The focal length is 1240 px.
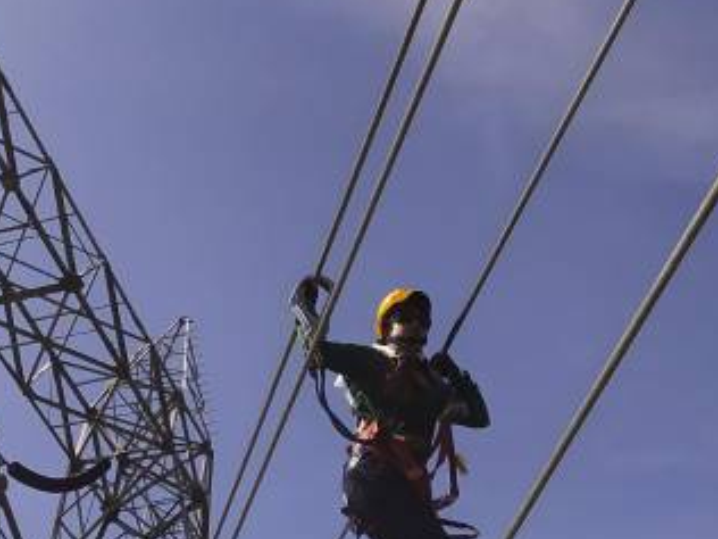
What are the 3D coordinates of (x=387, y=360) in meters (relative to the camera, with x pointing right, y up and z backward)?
(0.10, -0.37, -5.24)

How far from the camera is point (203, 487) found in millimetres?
12215

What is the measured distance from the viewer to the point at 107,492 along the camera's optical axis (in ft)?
36.6

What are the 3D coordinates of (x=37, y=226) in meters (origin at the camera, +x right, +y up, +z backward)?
(-2.73, 0.36, -10.30)

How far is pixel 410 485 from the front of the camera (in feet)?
16.9

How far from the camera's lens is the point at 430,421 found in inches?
209

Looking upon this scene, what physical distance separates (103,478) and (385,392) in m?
6.34

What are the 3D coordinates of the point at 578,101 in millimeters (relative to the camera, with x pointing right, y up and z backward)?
(642, 505, -3848)

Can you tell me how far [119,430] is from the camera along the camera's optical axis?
1126cm

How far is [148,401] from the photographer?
1162 cm

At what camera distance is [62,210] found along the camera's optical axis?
1054cm

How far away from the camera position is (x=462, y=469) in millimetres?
5301

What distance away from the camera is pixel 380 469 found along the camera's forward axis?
5.17m
